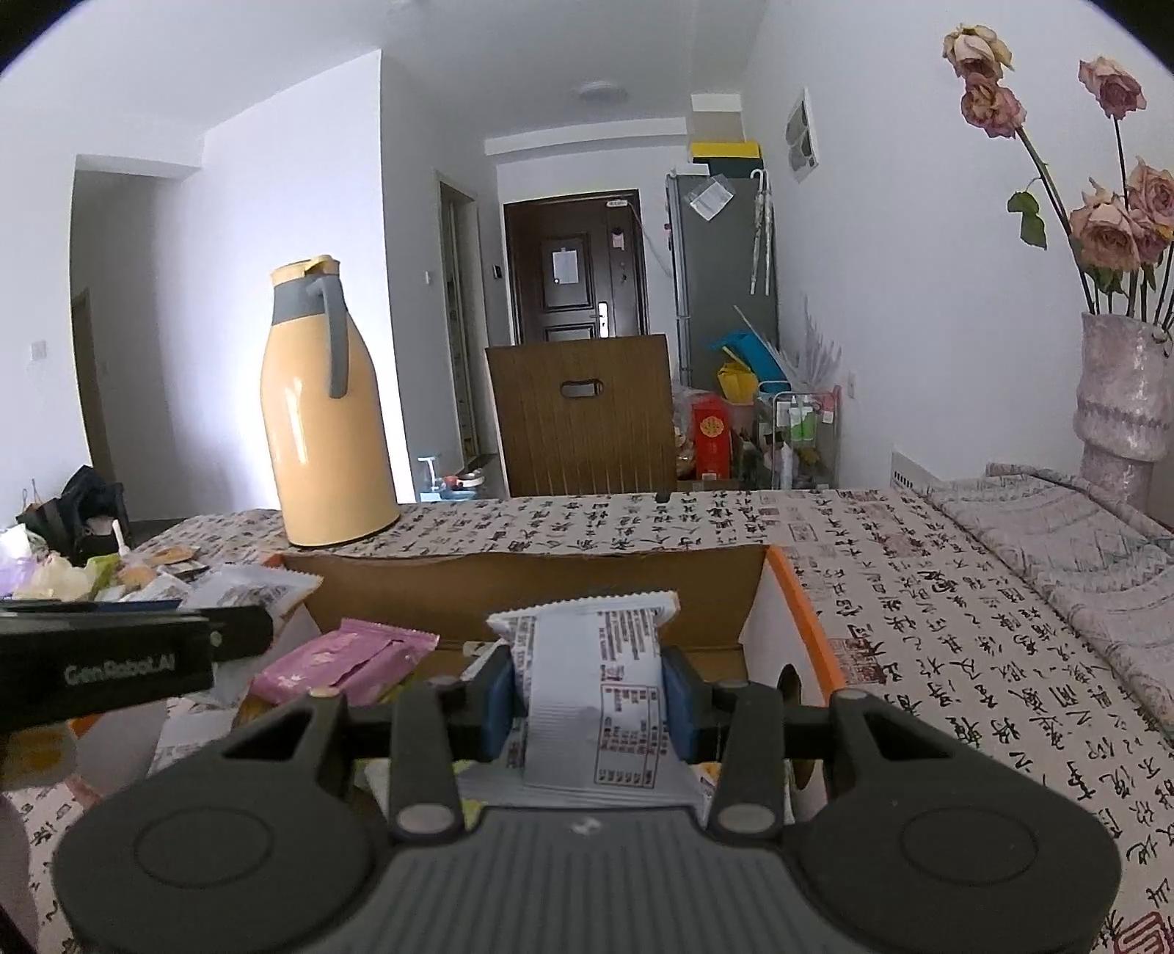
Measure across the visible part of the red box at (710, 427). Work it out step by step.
Physical size ≈ 29.4 cm
Edges: (709, 396), (714, 478)
Size in pixels = √((714 - 709)² + (478 - 396)²) = 82 px
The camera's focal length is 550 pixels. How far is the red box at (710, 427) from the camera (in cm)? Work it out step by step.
Distance from the camera = focal length × physical size / size in pixels = 550 × 29.4 / 82 = 197.2 cm
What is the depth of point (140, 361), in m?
2.702
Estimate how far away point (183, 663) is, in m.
0.100
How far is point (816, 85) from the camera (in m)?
1.369
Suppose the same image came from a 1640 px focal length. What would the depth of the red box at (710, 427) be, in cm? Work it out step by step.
Distance from the camera = focal length × physical size / size in pixels = 1640 × 29.4 / 82 = 588.0 cm
